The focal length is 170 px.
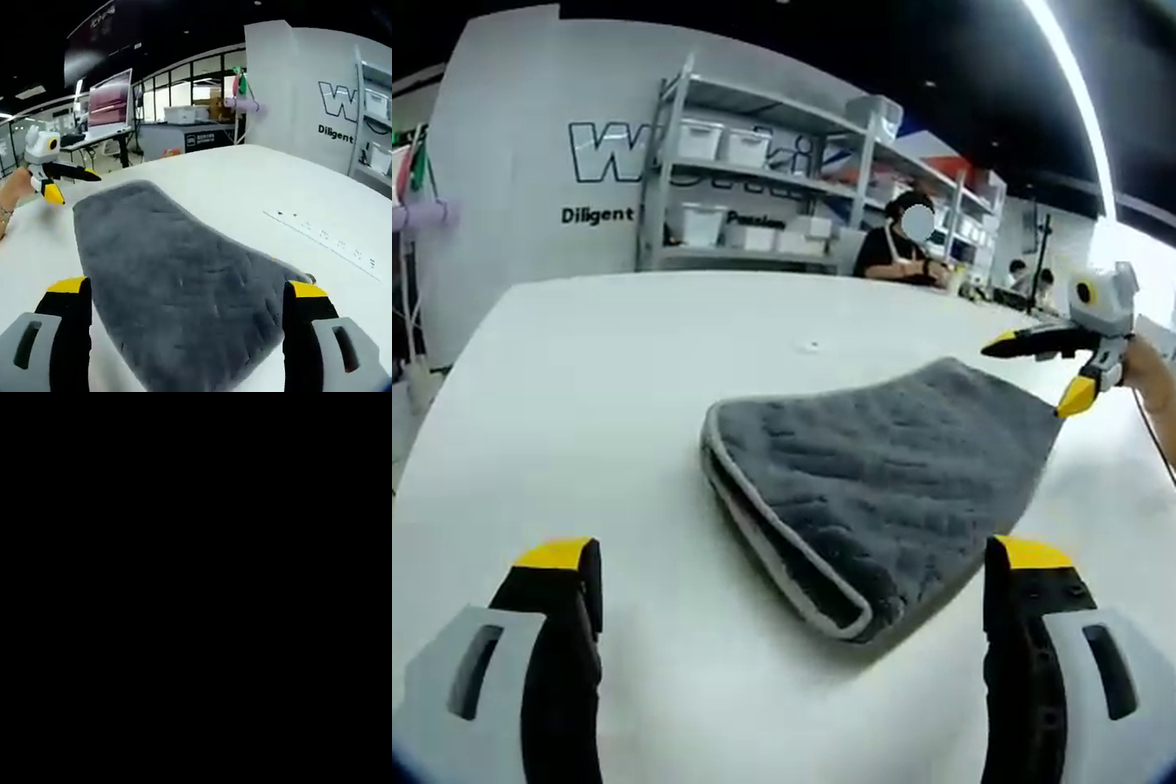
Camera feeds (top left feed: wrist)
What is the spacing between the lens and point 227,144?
8.534 feet

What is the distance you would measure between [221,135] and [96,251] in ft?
8.25

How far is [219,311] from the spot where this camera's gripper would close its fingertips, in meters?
0.05

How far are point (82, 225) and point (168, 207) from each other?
0.15 m

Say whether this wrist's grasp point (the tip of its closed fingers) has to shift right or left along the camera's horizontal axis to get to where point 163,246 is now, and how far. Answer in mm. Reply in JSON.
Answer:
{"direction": "left", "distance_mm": 44}

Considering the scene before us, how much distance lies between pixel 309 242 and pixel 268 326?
18.1 cm

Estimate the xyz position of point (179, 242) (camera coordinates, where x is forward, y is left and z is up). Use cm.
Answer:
(22.3, 2.2, -6.1)

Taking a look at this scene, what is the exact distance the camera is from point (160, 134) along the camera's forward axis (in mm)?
2410

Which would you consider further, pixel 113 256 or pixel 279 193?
pixel 279 193

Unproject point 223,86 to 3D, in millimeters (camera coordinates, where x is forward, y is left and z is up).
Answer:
(3242, -643, 2435)

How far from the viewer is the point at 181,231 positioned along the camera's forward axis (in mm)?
243

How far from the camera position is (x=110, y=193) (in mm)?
317

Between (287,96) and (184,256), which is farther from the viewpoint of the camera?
(287,96)

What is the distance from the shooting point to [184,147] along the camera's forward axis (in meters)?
2.13

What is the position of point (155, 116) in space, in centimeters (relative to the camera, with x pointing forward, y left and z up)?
(541.1, 135.1, 277.2)

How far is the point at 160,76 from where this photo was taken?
14.997 ft

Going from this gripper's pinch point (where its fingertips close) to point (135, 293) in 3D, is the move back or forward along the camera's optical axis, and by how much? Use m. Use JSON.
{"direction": "forward", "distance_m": 0.024}

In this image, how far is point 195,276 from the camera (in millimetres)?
175

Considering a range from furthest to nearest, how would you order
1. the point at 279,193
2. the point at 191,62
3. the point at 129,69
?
1. the point at 191,62
2. the point at 129,69
3. the point at 279,193

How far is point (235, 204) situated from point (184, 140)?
6.221 feet

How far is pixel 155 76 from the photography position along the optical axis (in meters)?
4.70

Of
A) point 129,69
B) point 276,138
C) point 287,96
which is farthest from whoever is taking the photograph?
point 276,138

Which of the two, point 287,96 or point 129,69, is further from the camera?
point 287,96

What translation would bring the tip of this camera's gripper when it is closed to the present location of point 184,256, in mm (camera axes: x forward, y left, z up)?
(74, 15, -12)

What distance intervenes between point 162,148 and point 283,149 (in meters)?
1.80

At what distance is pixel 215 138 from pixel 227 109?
60.9 cm

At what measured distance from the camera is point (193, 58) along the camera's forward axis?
3.35 meters
